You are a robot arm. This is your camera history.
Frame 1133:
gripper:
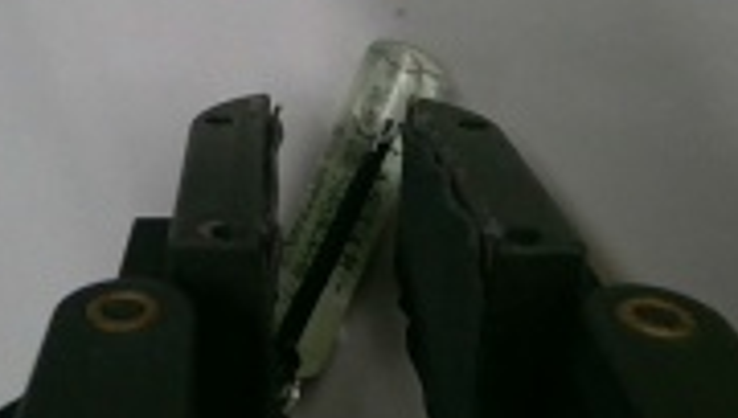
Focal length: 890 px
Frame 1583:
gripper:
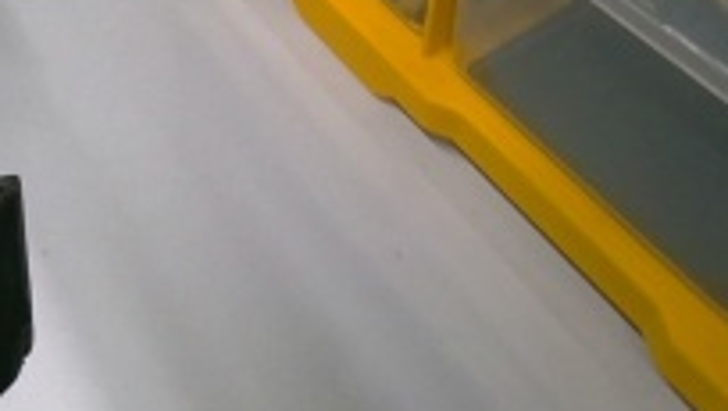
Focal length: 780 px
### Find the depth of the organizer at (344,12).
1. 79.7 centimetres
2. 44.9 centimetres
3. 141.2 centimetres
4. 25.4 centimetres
4. 25.4 centimetres

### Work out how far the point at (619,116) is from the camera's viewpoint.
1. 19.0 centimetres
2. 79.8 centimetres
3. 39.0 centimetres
1. 19.0 centimetres

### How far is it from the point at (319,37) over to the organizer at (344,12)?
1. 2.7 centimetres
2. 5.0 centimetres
1. 2.7 centimetres

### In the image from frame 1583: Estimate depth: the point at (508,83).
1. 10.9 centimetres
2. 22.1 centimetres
2. 22.1 centimetres

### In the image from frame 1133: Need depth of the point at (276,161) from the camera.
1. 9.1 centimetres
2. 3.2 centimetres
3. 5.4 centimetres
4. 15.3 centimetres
1. 9.1 centimetres

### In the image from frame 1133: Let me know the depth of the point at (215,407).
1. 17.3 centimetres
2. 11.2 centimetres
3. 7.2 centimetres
3. 7.2 centimetres

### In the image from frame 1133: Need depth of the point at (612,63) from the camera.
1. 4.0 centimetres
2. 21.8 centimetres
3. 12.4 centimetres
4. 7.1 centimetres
3. 12.4 centimetres

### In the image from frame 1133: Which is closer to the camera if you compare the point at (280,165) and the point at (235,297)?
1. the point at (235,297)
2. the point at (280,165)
1. the point at (235,297)

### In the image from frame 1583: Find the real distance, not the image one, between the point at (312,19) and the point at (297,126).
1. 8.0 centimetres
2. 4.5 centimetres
2. 4.5 centimetres

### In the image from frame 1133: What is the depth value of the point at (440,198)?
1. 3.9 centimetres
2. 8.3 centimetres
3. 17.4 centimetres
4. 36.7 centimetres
2. 8.3 centimetres

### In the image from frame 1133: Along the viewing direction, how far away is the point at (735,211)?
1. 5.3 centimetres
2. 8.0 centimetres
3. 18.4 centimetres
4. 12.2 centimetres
4. 12.2 centimetres

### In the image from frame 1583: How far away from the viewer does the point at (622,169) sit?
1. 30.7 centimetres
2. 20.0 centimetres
2. 20.0 centimetres

